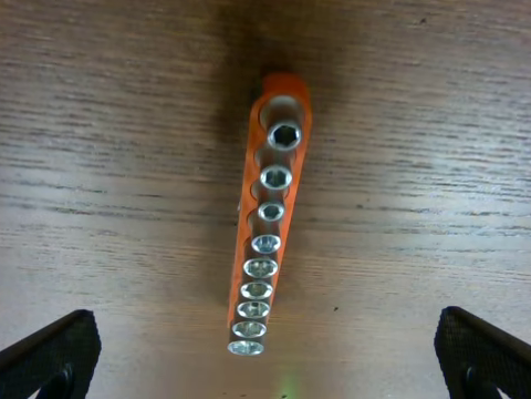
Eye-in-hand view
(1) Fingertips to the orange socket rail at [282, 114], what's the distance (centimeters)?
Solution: roughly 5.5 centimeters
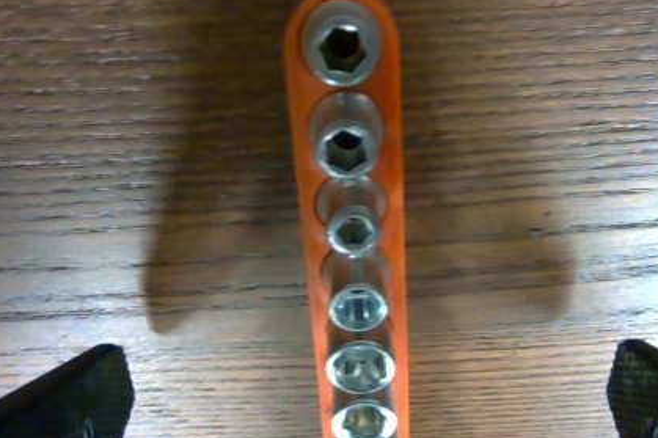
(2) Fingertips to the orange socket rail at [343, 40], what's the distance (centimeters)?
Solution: roughly 6.1 centimeters
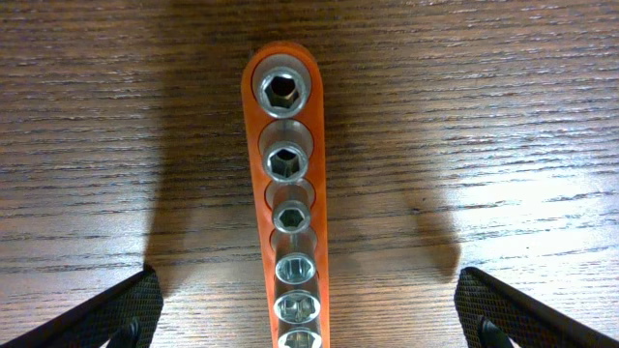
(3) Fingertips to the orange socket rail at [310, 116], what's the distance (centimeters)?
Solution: roughly 5.6 centimeters
